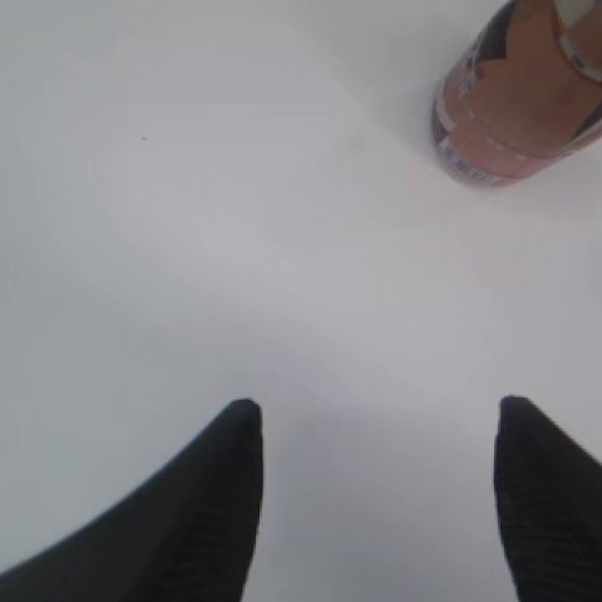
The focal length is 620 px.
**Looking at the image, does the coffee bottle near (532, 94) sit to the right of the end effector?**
Yes

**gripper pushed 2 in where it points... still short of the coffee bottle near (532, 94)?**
Yes

